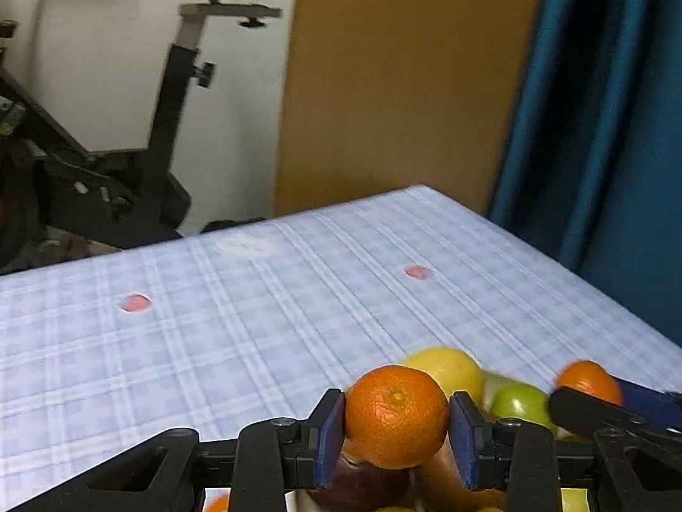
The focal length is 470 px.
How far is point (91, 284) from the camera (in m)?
0.35
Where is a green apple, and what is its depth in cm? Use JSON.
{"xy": [519, 404], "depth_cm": 26.3}
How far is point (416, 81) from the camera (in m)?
0.56
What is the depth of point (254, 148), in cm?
117.3
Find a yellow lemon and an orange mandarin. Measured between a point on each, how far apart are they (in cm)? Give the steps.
Yellow lemon: pixel (451, 369), depth ~ 26.2 cm
Orange mandarin: pixel (397, 424), depth ~ 13.3 cm
Gap across the image ~ 3.2 cm
Depth gap = 26.2 - 13.3 = 12.9 cm
Distance = sqrt(gap across the image**2 + depth gap**2) = sqrt(3.2**2 + 12.9**2) = 13.3 cm
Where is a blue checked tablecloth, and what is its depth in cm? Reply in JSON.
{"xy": [153, 342], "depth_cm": 31.5}
